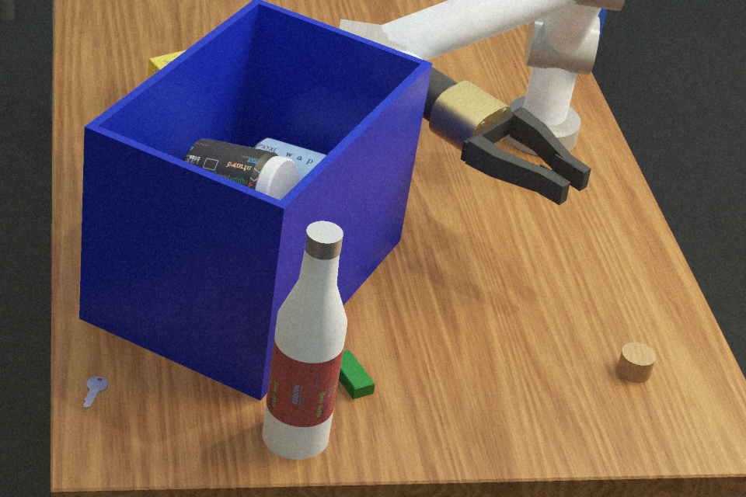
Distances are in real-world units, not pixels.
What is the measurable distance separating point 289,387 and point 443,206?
446 mm

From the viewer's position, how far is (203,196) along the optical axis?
133.7 centimetres

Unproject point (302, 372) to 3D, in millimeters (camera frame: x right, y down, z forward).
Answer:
(-59, 105, 1318)

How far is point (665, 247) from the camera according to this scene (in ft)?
5.625

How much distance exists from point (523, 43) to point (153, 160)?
0.817m

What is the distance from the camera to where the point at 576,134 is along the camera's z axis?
182.8cm

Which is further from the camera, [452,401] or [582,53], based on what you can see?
[582,53]

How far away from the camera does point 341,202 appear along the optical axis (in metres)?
1.432

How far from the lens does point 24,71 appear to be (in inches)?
116.88

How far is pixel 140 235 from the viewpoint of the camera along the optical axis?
1.396 m

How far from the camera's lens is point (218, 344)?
55.95 inches

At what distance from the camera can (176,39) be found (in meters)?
1.928

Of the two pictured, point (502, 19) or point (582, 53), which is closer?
point (502, 19)

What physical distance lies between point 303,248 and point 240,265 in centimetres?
6.1

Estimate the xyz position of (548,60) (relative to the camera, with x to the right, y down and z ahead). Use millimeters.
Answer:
(198, -212, 1757)

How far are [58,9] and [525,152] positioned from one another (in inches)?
24.13

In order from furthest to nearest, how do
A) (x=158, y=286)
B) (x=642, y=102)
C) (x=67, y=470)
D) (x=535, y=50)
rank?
(x=642, y=102)
(x=535, y=50)
(x=158, y=286)
(x=67, y=470)
